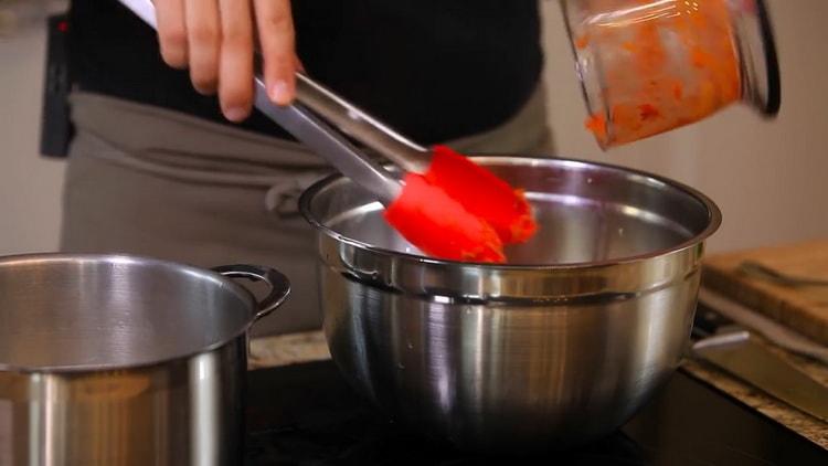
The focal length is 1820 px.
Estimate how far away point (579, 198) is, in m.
1.296
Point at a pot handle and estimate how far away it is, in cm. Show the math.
Pixel: (257, 276)
Edge pixels: (221, 265), (286, 298)
Size in pixels = √((286 − 221)² + (298 − 265)²) = 73 px
Actual size ≈ 4.3 cm
Depth = focal length × actual size / size in pixels = 1820 × 4.3 / 73 = 107.2 cm
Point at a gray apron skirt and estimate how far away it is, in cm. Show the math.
Pixel: (216, 192)
Edge pixels: (64, 196), (551, 152)
Size in pixels = √((551 − 64)² + (196 − 152)²) = 489 px
Actual size ≈ 40.4 cm
Depth = focal length × actual size / size in pixels = 1820 × 40.4 / 489 = 150.4 cm
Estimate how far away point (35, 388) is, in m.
0.958
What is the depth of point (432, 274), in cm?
107.8
